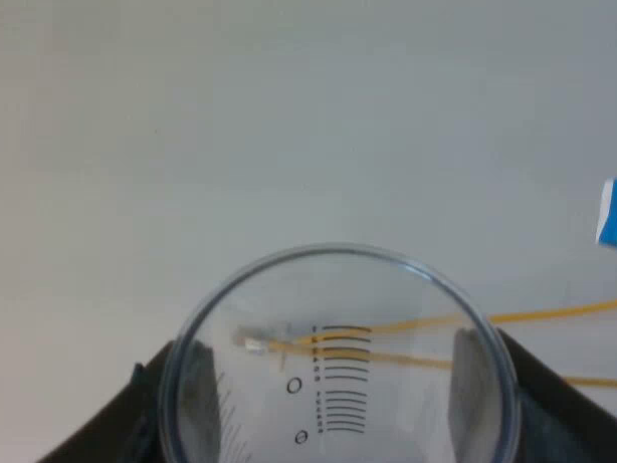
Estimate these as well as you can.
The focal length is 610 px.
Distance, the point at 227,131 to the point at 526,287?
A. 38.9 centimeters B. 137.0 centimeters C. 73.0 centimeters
A.

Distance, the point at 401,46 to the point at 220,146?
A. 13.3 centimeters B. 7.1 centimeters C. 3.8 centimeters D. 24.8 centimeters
D.

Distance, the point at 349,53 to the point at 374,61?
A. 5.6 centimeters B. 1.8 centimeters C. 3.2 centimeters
C.

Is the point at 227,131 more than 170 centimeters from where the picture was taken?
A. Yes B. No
B.

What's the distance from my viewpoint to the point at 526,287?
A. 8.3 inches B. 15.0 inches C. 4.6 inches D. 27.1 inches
D.

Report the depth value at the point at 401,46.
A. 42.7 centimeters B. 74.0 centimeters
B.

